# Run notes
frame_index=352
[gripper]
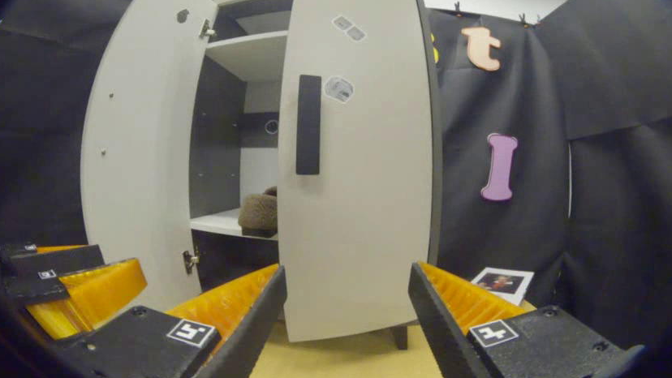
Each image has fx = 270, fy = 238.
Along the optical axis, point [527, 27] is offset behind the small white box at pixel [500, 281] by 15.5 cm.
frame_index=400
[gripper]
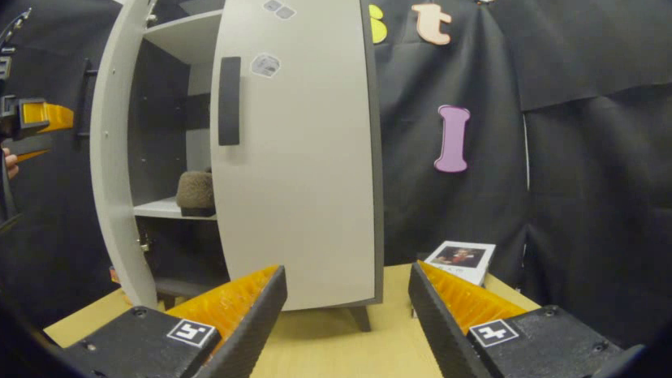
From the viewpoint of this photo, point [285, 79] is 36.3 cm away.
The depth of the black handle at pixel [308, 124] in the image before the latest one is 34.9 cm.
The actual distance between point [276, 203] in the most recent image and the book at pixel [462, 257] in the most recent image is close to 56.3 cm.
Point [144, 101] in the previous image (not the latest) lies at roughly 34.0 cm from the camera.
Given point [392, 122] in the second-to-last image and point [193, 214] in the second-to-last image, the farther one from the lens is point [193, 214] in the second-to-last image.
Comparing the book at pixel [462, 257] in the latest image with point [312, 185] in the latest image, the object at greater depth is the book at pixel [462, 257] in the latest image.
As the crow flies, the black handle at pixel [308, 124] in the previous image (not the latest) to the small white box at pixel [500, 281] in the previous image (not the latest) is 72.6 cm.
